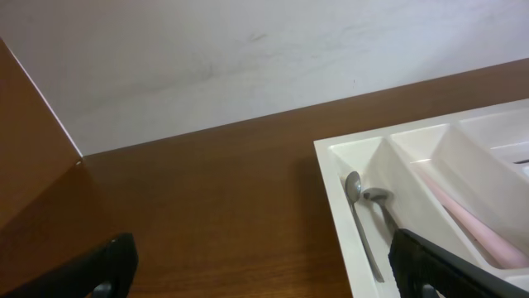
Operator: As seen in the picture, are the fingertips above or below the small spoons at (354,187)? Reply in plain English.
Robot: The fingertips appear below the small spoons at (354,187) in the picture.
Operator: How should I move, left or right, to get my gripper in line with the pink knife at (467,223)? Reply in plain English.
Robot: Right.
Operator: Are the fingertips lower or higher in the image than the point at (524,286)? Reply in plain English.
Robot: In the image, the fingertips appear higher than the point at (524,286).
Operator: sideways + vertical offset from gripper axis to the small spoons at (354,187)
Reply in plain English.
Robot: Move the gripper 10.8 centimeters right and 11.2 centimeters down.
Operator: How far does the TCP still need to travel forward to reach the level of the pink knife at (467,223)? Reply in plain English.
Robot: About 13.3 centimeters along the axis.
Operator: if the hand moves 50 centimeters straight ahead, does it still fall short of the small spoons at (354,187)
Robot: no
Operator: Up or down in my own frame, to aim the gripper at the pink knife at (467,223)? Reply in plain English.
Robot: In the end effector's frame, the vertical direction toward the pink knife at (467,223) is down.
